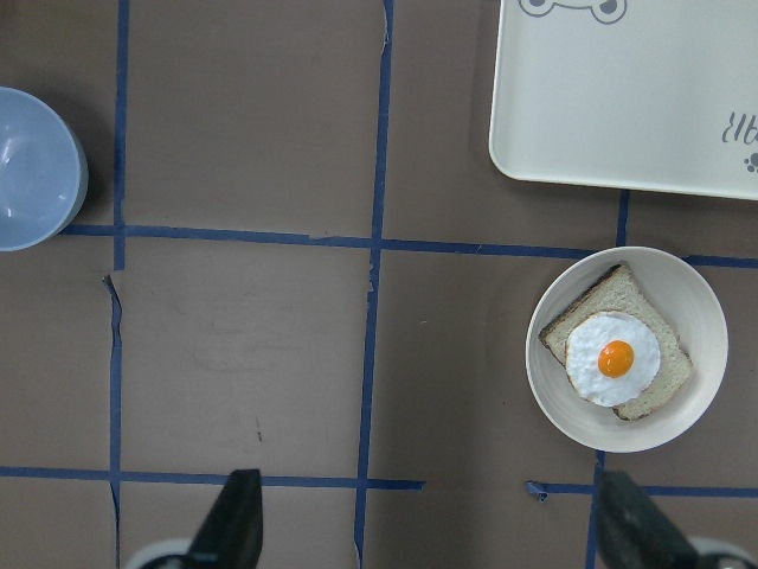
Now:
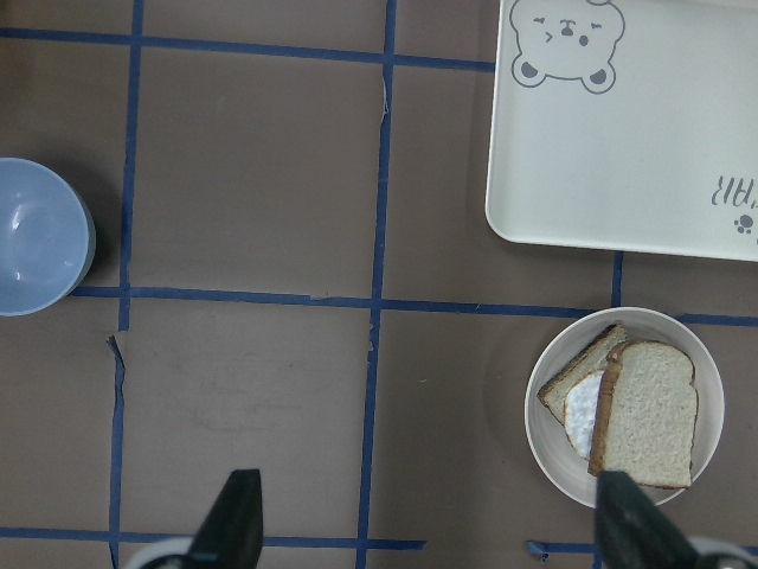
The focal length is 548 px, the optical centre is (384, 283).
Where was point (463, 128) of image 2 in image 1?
[467, 61]
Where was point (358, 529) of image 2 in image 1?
[358, 469]
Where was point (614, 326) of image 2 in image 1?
[618, 266]
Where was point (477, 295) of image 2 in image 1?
[480, 235]
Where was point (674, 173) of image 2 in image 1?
[684, 109]
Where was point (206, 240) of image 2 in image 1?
[202, 177]
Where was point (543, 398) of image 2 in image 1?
[544, 340]
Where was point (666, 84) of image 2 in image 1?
[678, 15]
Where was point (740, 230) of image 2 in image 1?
[750, 169]
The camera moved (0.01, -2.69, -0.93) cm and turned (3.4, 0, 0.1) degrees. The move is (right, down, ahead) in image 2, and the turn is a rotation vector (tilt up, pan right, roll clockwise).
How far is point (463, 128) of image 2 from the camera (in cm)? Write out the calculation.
Match in image 1: (467, 61)
Lens distortion: small
With the camera's turn undone = (467, 61) rotated by (-3.4, 0, -0.1) degrees = (465, 98)
Parallax in y = 98 - 128 = -30 px
Pixels from centre = 98 - 283 = -185 px
Depth = (focal length * move down - pixels from centre * move ahead) / parallax = (548 * (-2.69) - (-185) * (-0.93)) / (-30) = (-1474.12 - 172.05) / (-30) = -1646.17 / (-30) = 54.9 cm
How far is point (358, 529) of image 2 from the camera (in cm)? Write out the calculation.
Match in image 1: (358, 469)
Lens distortion: small
With the camera's turn undone = (358, 469) rotated by (-3.4, 0, -0.1) degrees = (358, 506)
Parallax in y = 506 - 529 = -23 px
Pixels from centre = 506 - 283 = 223 px
Depth = (focal length * move down - pixels from centre * move ahead) / parallax = (548 * (-2.69) - 223 * (-0.93)) / (-23) = (-1474.12 - (-207.39)) / (-23) = -1266.73 / (-23) = 55.1 cm
